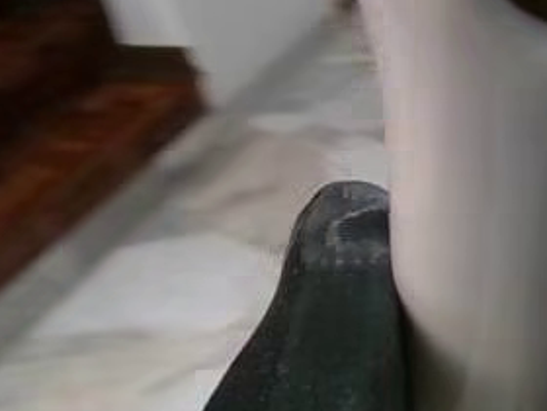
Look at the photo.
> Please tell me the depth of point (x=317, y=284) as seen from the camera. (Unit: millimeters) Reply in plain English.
The camera sees point (x=317, y=284) at a depth of 74 mm.
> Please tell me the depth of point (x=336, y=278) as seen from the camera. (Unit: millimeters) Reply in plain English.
The camera sees point (x=336, y=278) at a depth of 73 mm.
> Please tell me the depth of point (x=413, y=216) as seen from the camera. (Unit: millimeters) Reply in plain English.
The camera sees point (x=413, y=216) at a depth of 66 mm.
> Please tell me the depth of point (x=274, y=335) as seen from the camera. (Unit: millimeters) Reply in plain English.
The camera sees point (x=274, y=335) at a depth of 72 mm.
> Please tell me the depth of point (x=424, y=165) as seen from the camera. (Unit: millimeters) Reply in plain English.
The camera sees point (x=424, y=165) at a depth of 62 mm.
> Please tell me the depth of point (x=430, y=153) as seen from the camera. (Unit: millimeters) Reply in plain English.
The camera sees point (x=430, y=153) at a depth of 61 mm.
